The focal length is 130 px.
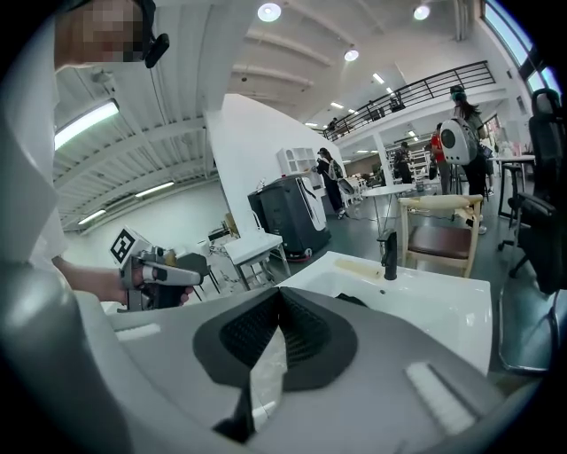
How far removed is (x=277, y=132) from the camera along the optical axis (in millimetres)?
2965

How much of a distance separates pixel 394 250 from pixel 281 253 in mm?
1012

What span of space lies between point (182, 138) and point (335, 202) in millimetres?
3618

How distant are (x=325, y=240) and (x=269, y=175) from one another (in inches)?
74.27

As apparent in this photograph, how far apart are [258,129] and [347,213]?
2.88m

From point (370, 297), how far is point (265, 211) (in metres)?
1.65

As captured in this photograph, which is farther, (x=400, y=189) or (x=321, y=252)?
(x=321, y=252)

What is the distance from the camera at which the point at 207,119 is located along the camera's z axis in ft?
4.97

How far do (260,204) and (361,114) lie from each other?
18.868 feet

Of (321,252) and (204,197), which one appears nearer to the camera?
(321,252)

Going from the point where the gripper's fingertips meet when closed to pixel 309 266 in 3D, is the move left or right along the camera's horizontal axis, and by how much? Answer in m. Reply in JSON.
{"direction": "right", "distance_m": 0.154}

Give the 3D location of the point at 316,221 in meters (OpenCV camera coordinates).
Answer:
(0.485, -0.034, 1.785)

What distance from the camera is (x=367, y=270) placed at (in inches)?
18.56

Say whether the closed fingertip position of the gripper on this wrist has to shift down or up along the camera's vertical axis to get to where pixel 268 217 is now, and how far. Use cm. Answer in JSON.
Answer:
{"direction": "up", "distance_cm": 13.8}

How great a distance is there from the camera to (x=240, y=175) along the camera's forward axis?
188.7 cm

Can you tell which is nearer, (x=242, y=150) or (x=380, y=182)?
(x=242, y=150)

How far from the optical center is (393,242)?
0.35 meters

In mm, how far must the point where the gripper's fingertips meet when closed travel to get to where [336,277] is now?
552

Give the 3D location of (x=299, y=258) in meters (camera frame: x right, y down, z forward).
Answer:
(0.232, 0.445, 1.681)

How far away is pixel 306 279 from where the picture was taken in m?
0.57

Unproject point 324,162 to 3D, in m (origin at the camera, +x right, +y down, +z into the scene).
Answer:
(0.970, -1.353, 2.752)

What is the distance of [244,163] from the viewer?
8.384 ft

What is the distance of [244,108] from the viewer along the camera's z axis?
2518mm

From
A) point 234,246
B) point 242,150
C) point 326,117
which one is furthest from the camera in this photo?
point 326,117

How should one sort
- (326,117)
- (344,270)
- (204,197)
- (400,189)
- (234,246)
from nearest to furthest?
(344,270) → (400,189) → (234,246) → (204,197) → (326,117)

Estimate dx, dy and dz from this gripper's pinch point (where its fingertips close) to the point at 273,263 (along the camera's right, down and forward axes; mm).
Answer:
(-105, 535, 1819)

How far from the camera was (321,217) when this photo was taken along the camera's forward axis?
6.057 feet
